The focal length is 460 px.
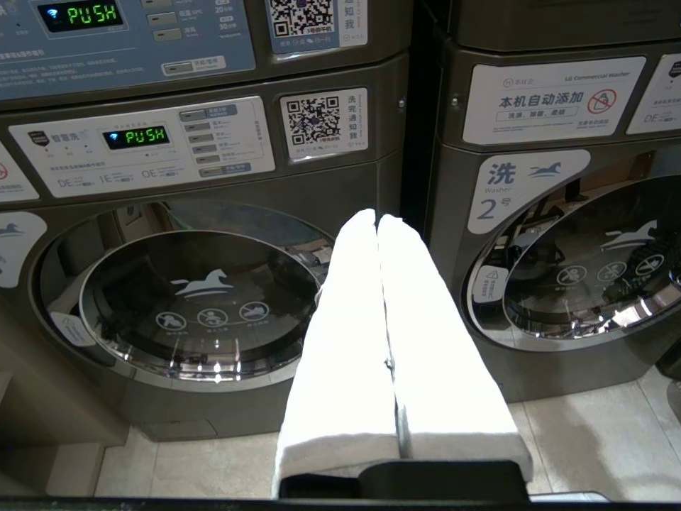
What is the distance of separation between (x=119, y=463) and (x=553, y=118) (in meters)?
1.289

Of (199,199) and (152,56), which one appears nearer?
(152,56)

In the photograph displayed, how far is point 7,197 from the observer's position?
1.883ft

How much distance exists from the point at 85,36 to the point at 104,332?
0.548 m

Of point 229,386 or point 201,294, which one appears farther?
point 229,386

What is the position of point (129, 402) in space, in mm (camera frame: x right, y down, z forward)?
(-476, 332, 1041)

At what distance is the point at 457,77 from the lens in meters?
0.550

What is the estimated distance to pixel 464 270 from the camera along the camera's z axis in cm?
79.9

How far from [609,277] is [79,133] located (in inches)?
34.87

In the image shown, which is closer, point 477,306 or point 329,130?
point 329,130

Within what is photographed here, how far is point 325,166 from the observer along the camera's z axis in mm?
603

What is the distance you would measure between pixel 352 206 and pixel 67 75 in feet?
1.207

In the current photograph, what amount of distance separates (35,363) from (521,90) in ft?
3.173

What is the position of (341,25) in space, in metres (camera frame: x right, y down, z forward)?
(0.001, -0.233, 0.473)

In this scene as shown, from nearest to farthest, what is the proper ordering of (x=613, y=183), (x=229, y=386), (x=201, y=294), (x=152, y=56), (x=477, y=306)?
(x=152, y=56), (x=613, y=183), (x=201, y=294), (x=477, y=306), (x=229, y=386)

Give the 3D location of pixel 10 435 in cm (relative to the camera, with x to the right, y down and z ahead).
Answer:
(-82.0, 44.8, 113.6)

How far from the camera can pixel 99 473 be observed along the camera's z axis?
120.6 cm

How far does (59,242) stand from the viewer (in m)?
0.658

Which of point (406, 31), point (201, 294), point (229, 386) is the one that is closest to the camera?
point (406, 31)

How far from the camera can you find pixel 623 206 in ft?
2.412

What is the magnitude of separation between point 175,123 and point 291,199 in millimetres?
179

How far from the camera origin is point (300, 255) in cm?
72.8

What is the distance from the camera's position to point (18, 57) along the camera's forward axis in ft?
1.462
